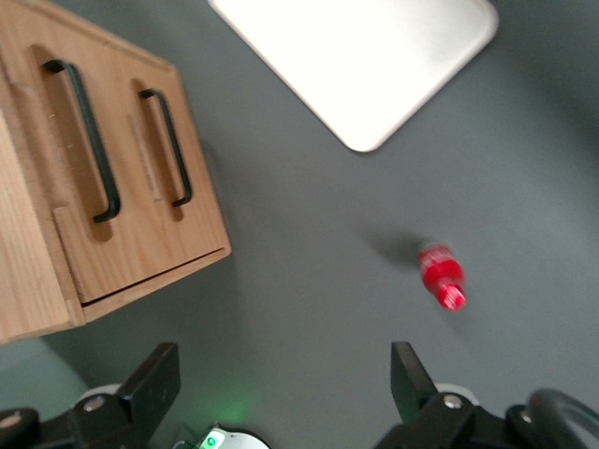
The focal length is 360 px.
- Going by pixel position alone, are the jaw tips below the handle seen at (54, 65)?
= yes
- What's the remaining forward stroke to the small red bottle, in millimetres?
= 269
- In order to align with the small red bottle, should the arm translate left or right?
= right
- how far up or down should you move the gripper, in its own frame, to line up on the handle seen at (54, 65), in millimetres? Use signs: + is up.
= 186
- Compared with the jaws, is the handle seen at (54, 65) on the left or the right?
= left
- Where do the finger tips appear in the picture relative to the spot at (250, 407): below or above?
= above
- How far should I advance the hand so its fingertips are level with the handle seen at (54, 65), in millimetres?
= 231
